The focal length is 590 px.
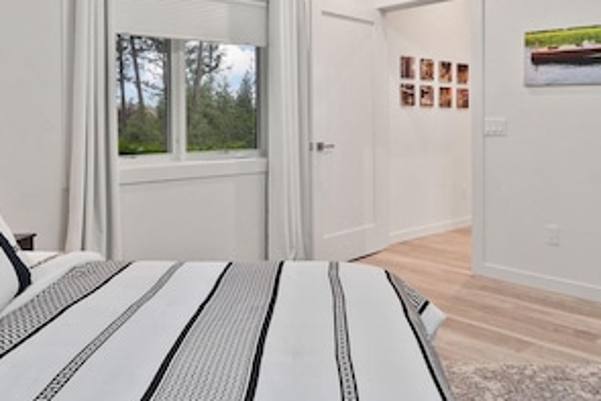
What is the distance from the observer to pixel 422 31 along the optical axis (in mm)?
5394

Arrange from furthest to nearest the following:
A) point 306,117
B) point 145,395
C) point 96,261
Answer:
1. point 306,117
2. point 96,261
3. point 145,395

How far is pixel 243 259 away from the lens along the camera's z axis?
4.24 metres

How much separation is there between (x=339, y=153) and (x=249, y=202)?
841 millimetres

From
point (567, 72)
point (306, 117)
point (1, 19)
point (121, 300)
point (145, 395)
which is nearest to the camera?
point (145, 395)

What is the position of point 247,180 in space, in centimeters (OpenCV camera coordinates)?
(-38, -16, 422)

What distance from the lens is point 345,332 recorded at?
1.45 metres

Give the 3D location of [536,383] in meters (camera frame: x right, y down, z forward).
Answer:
(0.99, 0.75, 2.60)

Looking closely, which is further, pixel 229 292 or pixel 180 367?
pixel 229 292

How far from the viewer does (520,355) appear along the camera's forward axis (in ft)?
9.59

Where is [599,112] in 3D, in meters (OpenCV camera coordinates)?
(1.82, -0.54, 3.56)

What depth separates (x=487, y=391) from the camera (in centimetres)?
253

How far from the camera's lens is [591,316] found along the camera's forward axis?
3462mm

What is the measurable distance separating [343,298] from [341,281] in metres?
0.16

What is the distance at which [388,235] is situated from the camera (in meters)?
5.15

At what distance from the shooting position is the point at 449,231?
5851 millimetres

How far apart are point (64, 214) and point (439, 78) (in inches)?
150

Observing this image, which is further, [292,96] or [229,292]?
[292,96]

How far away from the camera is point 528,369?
2749 mm

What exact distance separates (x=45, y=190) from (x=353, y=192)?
2.36 meters

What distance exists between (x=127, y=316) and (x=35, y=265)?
2.30 feet

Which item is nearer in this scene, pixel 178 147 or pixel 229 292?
pixel 229 292

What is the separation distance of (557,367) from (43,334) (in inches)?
88.8
